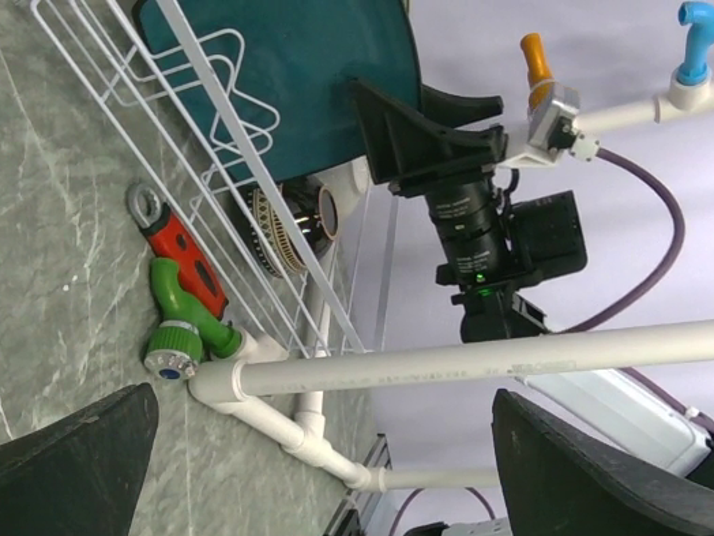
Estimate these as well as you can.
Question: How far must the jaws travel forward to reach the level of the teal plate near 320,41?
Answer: Approx. 35.0 centimetres

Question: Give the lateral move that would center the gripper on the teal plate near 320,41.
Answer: Left: 1.6 centimetres

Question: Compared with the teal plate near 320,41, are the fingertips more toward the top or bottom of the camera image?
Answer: Bottom

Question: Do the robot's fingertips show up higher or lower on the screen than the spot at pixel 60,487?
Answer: Higher

